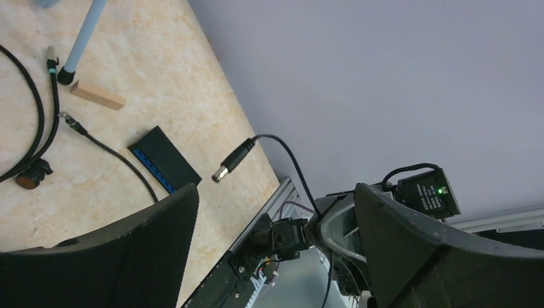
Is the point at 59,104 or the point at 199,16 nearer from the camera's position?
the point at 59,104

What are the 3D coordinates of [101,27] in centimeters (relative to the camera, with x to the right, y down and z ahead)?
(-33.3, -23.9, 52.1)

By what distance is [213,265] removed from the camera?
0.563 metres

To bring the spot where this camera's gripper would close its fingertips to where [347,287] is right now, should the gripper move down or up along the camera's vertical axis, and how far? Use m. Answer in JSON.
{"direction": "down", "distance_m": 0.113}

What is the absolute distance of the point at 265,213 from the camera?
2.486 feet

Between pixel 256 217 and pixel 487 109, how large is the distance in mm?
639

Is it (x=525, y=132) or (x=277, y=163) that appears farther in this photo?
(x=277, y=163)

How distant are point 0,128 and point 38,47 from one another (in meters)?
0.145

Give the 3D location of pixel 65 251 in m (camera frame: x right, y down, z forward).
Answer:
(-0.046, 0.021, 0.060)

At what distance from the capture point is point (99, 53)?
50.2 centimetres

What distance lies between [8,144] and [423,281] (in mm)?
475

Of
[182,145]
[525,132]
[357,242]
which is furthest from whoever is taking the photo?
[525,132]

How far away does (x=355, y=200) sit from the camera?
0.475 feet

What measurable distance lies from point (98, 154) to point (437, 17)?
77.1 cm

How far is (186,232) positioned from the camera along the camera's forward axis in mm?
127

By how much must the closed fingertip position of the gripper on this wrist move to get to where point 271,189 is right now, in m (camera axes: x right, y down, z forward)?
(-0.017, 0.088, 0.686)

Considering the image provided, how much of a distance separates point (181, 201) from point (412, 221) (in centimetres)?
9.1

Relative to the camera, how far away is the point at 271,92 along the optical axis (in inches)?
34.25

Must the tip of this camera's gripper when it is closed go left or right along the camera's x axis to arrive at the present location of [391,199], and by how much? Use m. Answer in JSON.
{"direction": "right", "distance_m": 0.048}

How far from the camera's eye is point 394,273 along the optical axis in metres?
0.098

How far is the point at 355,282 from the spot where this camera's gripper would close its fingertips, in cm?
17.5

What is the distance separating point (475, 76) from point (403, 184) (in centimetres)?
51.9

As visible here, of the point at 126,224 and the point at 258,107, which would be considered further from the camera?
the point at 258,107

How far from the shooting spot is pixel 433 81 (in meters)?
0.698

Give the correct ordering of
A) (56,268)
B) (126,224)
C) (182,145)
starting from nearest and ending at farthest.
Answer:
(56,268) → (126,224) → (182,145)

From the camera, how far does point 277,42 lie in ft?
2.654

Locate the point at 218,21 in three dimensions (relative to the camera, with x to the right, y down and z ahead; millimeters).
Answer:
(-179, -408, 851)
